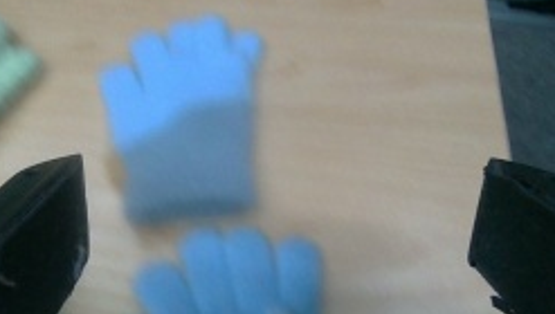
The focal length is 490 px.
Q: Which is further off, pixel x=120, y=167 or pixel x=198, y=5? Reply in plain English.
A: Between pixel x=120, y=167 and pixel x=198, y=5, the object deeper in the scene is pixel x=198, y=5.
Q: Which is further off, pixel x=430, y=99 or pixel x=502, y=202? Reply in plain English.
A: Between pixel x=430, y=99 and pixel x=502, y=202, the object deeper in the scene is pixel x=430, y=99.
Q: Which is further off, pixel x=290, y=104 or pixel x=531, y=211? Reply in plain English.
A: Between pixel x=290, y=104 and pixel x=531, y=211, the object deeper in the scene is pixel x=290, y=104.
Q: How far into the scene is pixel x=46, y=10, counting from the camera, in cm? Reply in plain English.
A: Relative to the camera, pixel x=46, y=10 sits at a depth of 30.2 cm.
Q: How far is pixel x=120, y=167 located from pixel x=290, y=104, in cm? Reply in plain English.
A: The straight-line distance between pixel x=120, y=167 and pixel x=290, y=104 is 9.5 cm.
